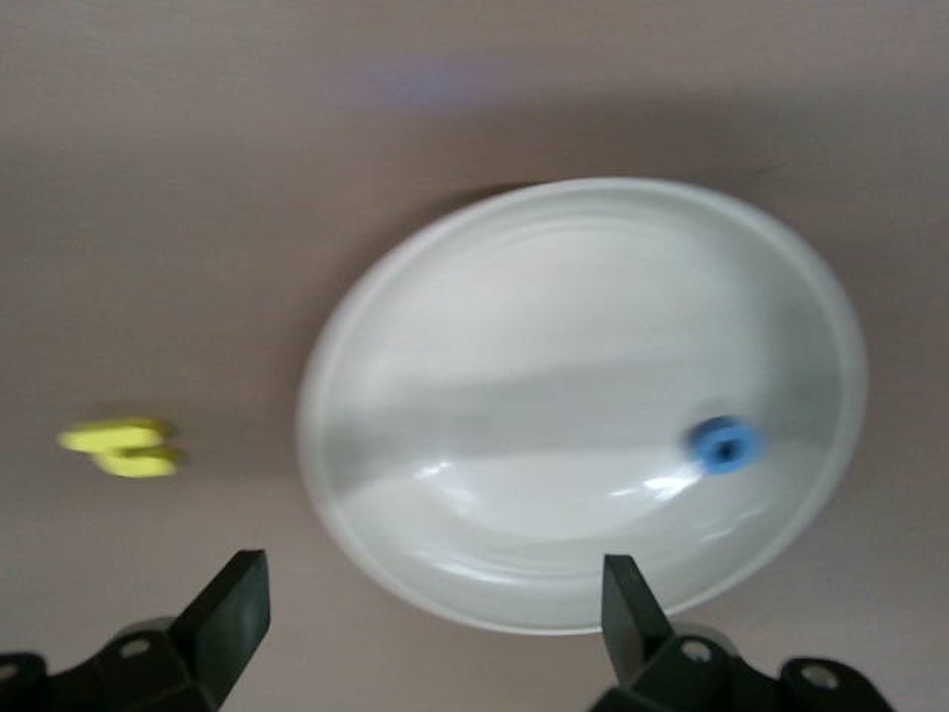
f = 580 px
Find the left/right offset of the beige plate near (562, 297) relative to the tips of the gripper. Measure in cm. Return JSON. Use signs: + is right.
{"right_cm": 4.1}
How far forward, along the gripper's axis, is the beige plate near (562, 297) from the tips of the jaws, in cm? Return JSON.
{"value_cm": 4.9}
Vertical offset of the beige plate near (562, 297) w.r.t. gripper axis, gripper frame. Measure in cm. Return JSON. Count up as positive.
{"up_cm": 7.6}
